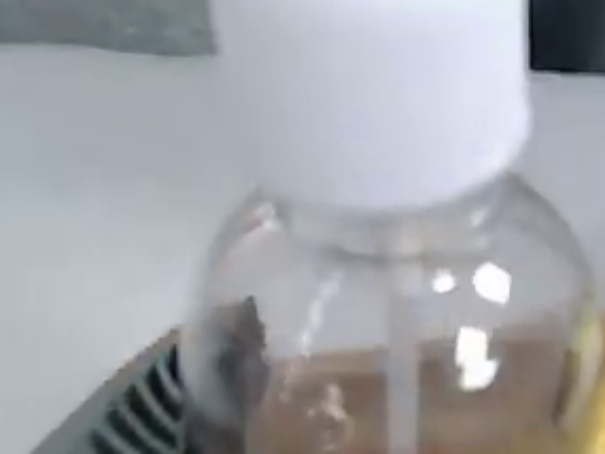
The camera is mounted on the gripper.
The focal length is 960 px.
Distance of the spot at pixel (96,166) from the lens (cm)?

27.7 cm.

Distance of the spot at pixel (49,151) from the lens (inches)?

11.1 in.

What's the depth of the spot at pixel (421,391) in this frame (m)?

0.092 m.

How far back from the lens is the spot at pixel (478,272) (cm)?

9.1 cm.

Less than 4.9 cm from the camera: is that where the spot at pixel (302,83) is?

Nope.

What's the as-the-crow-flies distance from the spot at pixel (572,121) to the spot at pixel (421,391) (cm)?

21.6 cm.

